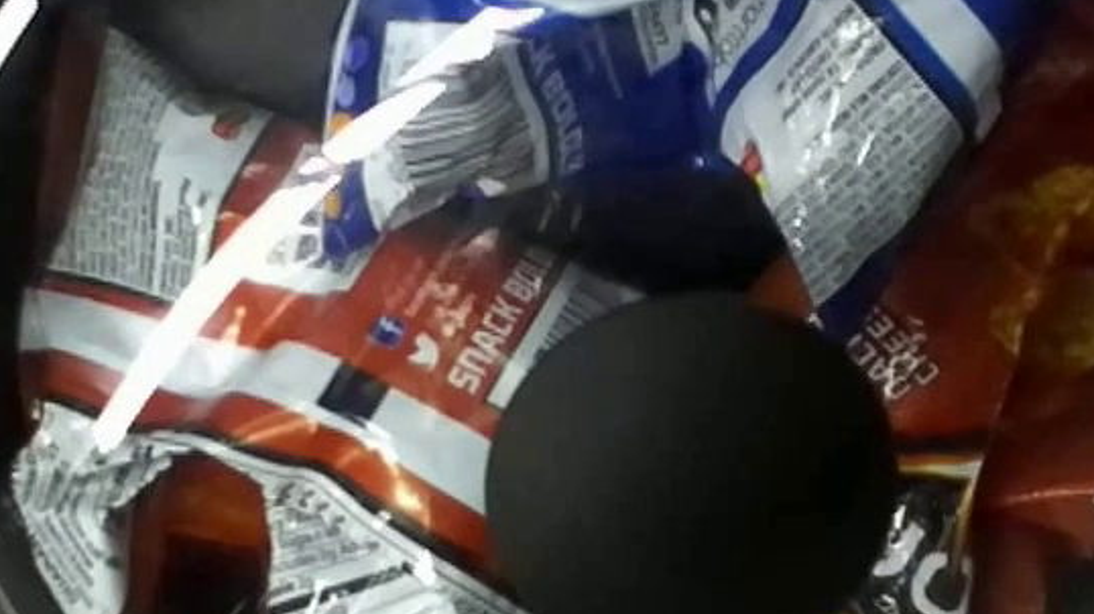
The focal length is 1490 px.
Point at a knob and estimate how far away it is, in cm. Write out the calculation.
Pixel: (688, 480)
Edges: (486, 504), (896, 472)
Size in pixels = sqrt((896 - 486)^2 + (504 - 472)^2) = 411 px
True size ≈ 6.1 cm
Distance from the camera = focal length * true size / size in pixels = 1490 * 6.1 / 411 = 22.1 cm
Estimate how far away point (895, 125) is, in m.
0.252
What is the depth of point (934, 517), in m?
0.286
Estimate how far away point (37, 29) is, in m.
0.266
